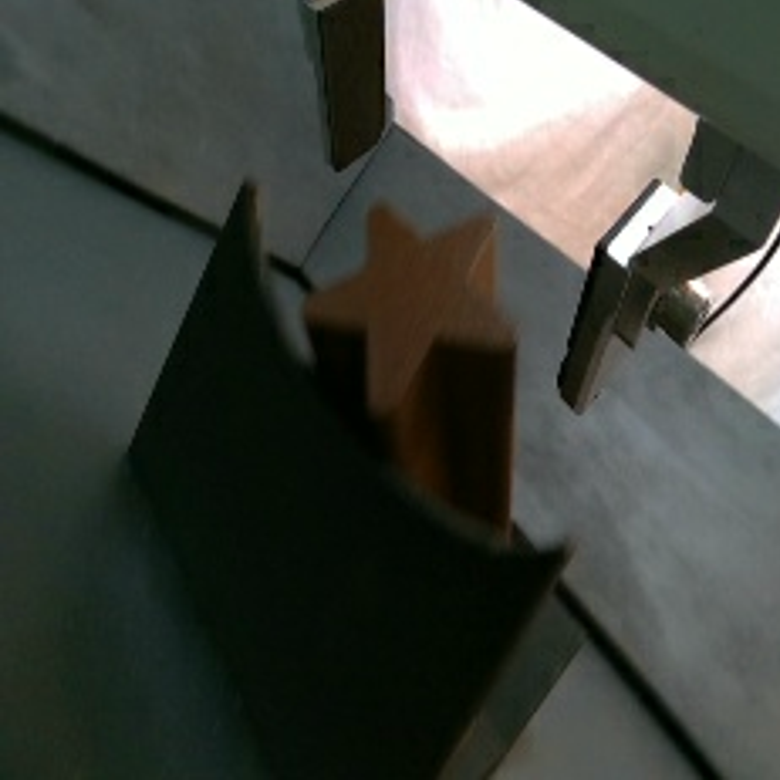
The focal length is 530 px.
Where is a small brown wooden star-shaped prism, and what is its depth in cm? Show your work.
Location: (417, 346)
Edge pixels: (320, 365), (516, 372)
Span in pixels = √((516 − 320)² + (372 − 365)²) = 196 px
True span ≈ 4.9 cm
Depth = focal length × true span / span in pixels = 530 × 4.9 / 196 = 13.2 cm
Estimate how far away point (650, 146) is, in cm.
52.8
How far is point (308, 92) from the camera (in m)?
0.488
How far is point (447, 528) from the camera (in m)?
0.106
